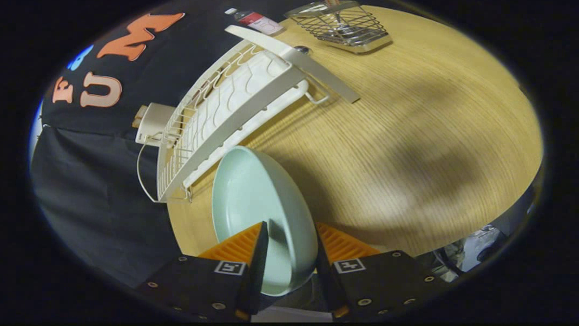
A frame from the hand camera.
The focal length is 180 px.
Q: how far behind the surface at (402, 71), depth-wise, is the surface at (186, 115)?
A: approx. 38.4 centimeters
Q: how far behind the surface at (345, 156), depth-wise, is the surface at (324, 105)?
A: approx. 2.8 centimeters
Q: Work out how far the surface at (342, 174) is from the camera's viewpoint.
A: approx. 15.3 centimeters
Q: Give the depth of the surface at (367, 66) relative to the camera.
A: approx. 15.5 centimeters
